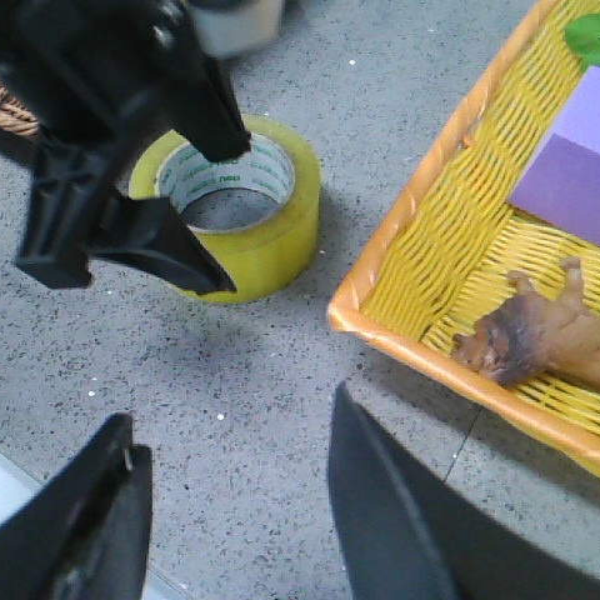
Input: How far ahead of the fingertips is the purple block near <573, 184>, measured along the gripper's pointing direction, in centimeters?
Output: Around 23.1 cm forward.
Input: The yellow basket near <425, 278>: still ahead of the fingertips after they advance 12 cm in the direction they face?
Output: Yes.
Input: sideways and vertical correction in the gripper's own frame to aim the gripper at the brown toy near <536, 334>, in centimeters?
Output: In the end effector's frame, pointing the fingers straight at the brown toy near <536, 334> calls for a shift of 14.1 cm to the right and 5.2 cm down.
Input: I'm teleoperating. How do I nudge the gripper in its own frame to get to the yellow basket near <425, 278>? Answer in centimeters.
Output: It's 10.0 cm to the right, 3.7 cm down and 20.2 cm forward.
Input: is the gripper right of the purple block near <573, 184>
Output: No.
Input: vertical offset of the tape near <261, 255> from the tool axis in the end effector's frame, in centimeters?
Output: For the arm to point straight at the tape near <261, 255>, its up/down shift in the end effector's frame is 3.1 cm down.
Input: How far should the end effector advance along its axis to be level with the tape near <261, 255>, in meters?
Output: Estimated 0.219 m.
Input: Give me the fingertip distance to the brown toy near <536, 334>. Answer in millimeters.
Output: Distance is 224 mm.
